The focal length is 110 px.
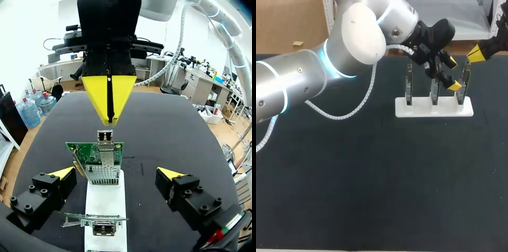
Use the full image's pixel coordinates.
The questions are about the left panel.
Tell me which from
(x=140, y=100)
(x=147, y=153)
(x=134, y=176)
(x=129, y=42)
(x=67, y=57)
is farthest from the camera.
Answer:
(x=67, y=57)

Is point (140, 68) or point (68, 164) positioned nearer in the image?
point (68, 164)

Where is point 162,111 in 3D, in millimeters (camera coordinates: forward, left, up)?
(434, -148, 57)

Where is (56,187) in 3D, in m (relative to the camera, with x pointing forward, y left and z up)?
(0.056, 0.047, -0.042)

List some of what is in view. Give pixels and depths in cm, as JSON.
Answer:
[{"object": "metal port cage", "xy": [102, 167], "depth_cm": 13.7}, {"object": "card", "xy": [98, 153], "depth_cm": 12.1}]

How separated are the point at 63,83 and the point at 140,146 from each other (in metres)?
3.115

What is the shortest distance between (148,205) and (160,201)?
28 millimetres

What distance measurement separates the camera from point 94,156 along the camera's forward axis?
0.408 ft

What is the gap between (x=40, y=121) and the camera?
4.567 feet

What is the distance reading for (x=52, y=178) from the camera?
62 mm

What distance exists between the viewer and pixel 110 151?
0.369 feet

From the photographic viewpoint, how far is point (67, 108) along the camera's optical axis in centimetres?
41.3

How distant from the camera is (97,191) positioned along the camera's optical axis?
7.63 inches

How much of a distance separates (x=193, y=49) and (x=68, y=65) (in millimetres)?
3355

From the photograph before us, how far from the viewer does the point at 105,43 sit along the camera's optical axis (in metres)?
0.101

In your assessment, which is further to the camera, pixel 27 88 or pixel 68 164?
pixel 27 88

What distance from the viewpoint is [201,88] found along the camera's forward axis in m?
1.472

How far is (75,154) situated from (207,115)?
6.866 ft
